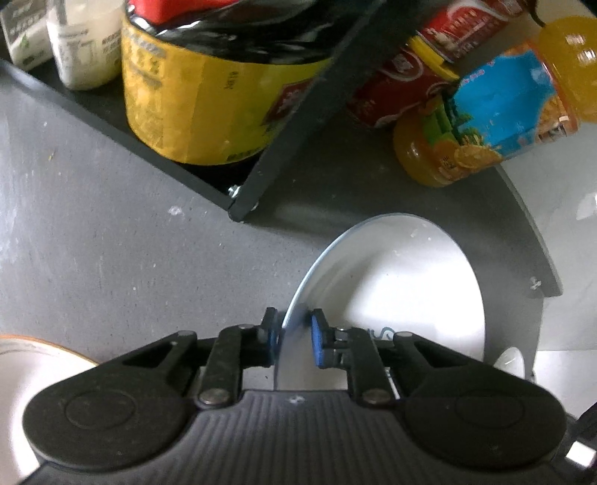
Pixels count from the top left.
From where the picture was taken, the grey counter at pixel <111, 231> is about 137 mm away.
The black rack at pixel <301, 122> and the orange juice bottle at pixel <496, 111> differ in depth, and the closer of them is the black rack.
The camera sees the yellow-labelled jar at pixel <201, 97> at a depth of 88 mm.
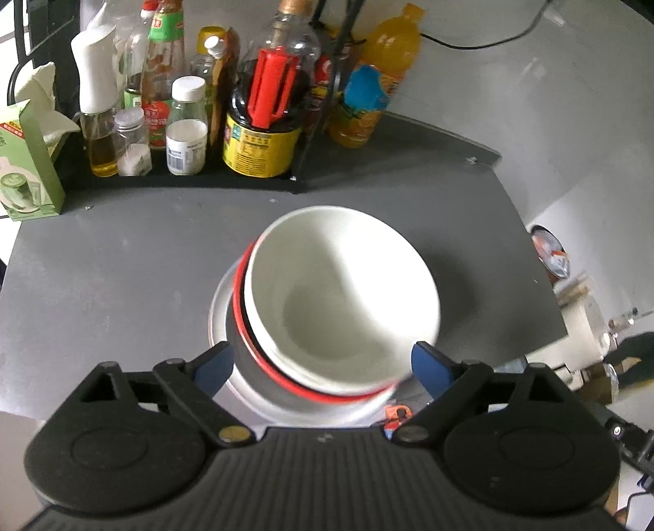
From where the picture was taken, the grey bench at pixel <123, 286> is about 286 mm away.
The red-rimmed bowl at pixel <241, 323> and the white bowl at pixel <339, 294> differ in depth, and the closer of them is the red-rimmed bowl.
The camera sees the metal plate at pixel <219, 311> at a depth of 280 mm.
